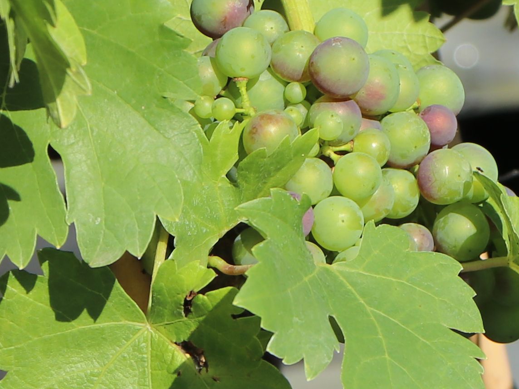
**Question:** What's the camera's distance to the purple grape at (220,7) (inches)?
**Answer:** 9.1 in

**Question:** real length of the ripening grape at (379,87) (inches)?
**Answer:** 0.5 in

